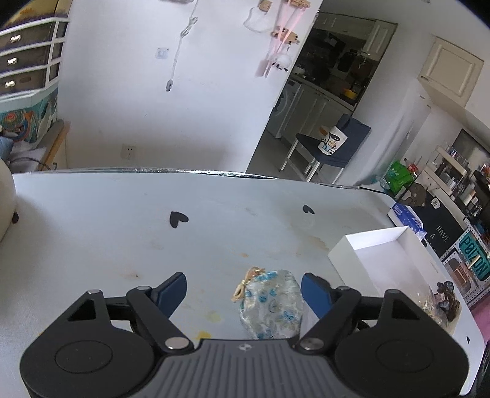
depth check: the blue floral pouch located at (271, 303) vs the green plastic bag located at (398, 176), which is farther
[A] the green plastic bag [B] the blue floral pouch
A
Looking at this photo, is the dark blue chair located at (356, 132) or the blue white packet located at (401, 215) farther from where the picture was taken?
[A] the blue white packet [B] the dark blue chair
B
